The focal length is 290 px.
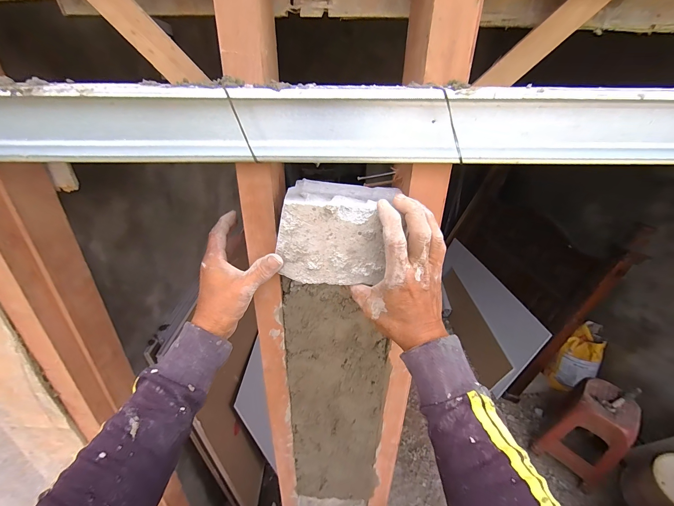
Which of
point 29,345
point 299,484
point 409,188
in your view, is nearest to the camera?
point 409,188

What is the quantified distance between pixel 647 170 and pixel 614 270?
2.313ft

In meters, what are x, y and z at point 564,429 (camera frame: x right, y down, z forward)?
(1.330, 1.031, 1.701)

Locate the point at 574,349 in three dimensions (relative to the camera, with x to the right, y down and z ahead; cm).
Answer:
(180.7, 73.3, 221.6)

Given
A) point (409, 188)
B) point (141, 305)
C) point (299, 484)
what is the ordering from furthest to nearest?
point (141, 305) → point (299, 484) → point (409, 188)

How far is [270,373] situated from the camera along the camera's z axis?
0.493 m

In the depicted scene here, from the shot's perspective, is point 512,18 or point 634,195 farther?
point 634,195

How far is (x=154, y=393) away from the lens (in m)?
0.304

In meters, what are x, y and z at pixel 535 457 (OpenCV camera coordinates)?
(1.225, 1.260, 1.796)

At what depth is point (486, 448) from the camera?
26.8cm

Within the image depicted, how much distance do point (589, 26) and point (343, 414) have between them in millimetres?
696

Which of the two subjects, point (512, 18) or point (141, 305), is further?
point (141, 305)

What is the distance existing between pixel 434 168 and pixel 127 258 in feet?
3.007

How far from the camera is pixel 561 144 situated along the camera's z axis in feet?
1.110

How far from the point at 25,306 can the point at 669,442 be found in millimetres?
2798

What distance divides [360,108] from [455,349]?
28.5 cm

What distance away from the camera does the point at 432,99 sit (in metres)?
0.285

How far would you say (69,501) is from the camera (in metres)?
0.246

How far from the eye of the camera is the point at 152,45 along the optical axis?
314 millimetres

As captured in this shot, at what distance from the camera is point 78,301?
1.587 feet

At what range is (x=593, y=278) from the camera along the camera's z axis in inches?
70.76

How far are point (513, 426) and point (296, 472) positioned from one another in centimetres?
207.6

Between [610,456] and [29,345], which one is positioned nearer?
[29,345]
